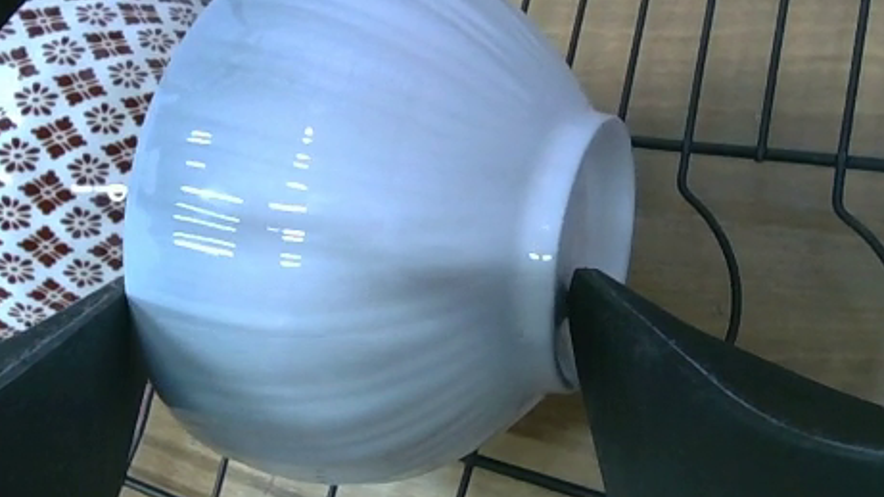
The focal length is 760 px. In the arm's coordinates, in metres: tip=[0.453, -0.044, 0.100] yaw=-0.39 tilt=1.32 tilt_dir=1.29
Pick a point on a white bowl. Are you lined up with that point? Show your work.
White bowl: pixel (378, 175)
Where the gripper would land if lowered vertically: (359, 287)
Offset right in the picture ~ 0.018 m
Offset up in the picture ~ 0.006 m
Picture right, in the arm's axes = (cos(yaw), sin(yaw)) = (cos(-0.39), sin(-0.39)) = (0.925, -0.380)
Picture up, in the arm's axes = (-sin(yaw), cos(yaw)) = (0.380, 0.925)
Move = offset right * picture right + offset up * picture up = 0.018 * (0.925, -0.380) + 0.006 * (0.380, 0.925) = (0.019, -0.001) m
New position = tip + move = (0.453, -0.044) + (0.019, -0.001) = (0.472, -0.045) m
Distance to move = sqrt(0.019**2 + (-0.001)**2) = 0.019 m
Lined up (within 0.02 m)? 0.019 < 0.02, so yes
